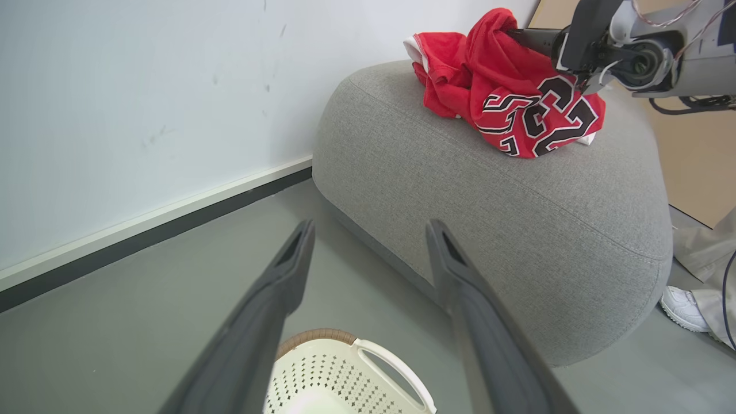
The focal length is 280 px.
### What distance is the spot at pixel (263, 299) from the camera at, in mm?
approx. 75 mm

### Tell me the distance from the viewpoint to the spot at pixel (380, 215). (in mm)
approx. 451 mm

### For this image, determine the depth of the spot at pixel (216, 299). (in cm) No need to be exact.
approx. 44 cm

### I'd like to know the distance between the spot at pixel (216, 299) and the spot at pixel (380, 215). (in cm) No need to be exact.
approx. 30 cm

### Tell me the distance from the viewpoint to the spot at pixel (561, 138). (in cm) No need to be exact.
approx. 33 cm

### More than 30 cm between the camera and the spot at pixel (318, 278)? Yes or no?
yes

